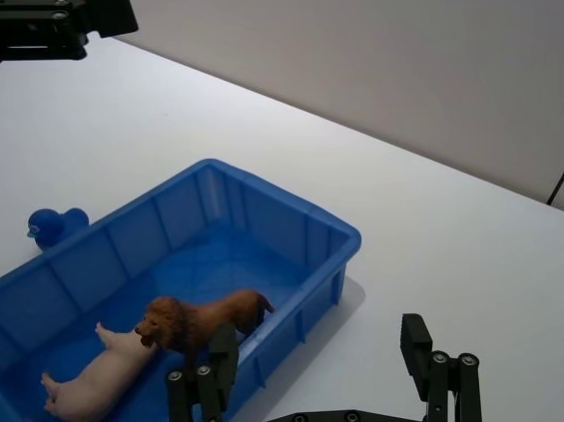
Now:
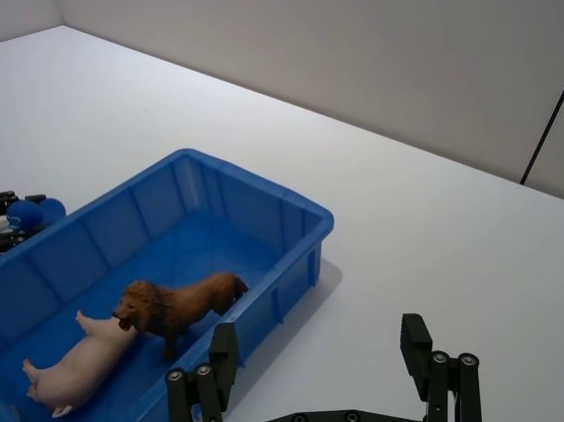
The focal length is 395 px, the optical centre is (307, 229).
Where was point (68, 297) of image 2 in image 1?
[87, 307]
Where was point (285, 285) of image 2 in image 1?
[310, 305]
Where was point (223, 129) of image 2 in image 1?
[244, 138]
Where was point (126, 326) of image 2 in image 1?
[148, 343]
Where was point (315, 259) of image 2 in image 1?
[340, 278]
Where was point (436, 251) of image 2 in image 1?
[462, 273]
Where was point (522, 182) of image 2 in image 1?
[549, 202]
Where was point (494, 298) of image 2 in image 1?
[523, 325]
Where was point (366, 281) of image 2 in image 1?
[390, 302]
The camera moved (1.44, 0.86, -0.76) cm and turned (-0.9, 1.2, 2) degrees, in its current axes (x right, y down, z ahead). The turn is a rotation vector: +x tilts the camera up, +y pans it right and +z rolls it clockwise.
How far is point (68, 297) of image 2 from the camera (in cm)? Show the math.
Match in image 1: (87, 307)
Lens distortion: small
With the camera's turn undone = (87, 307) rotated by (0.9, -1.2, -2) degrees = (80, 309)
Disparity in x = 80 − 68 = 12 px
Pixels from centre = 80 − 307 = -227 px
Depth = (focal length × move right − pixels from centre × move ahead) / disparity = (395 × 1.44 − (-227) × (-0.76)) / 12 = (568.8 − 172.52) / 12 = 396.28 / 12 = 33.0 cm
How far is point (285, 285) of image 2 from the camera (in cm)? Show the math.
Match in image 1: (310, 305)
Lens distortion: small
With the camera's turn undone = (310, 305) rotated by (0.9, -1.2, -2) degrees = (304, 299)
Disparity in x = 304 − 285 = 19 px
Pixels from centre = 304 − 307 = -3 px
Depth = (focal length × move right − pixels from centre × move ahead) / disparity = (395 × 1.44 − (-3) × (-0.76)) / 19 = (568.8 − 2.28) / 19 = 566.52 / 19 = 29.8 cm
